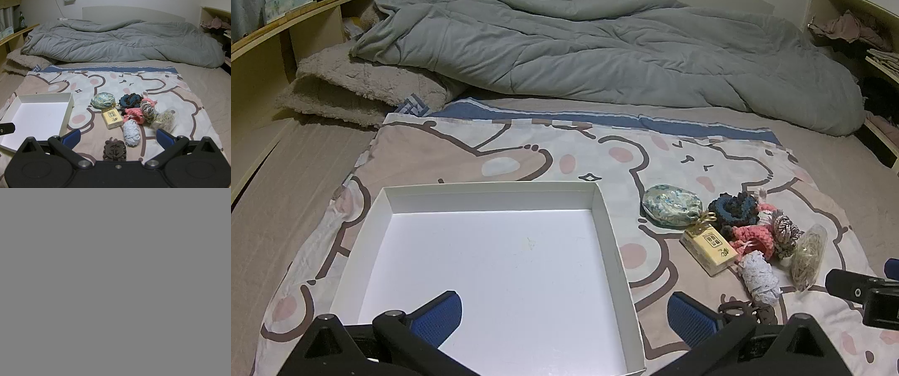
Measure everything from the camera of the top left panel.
Taking depth into account, what's the distance between the bear-print cloth located at (187,105) and the empty white box located at (35,116) (millimeters)?
About 645 mm.

What's the distance to point (79,15) from the camera position (millimeters)?
About 1010 mm.

Depth ordering question: point (96,98) in front of the yellow packet located at (112,118) relative to the camera?
Nope.

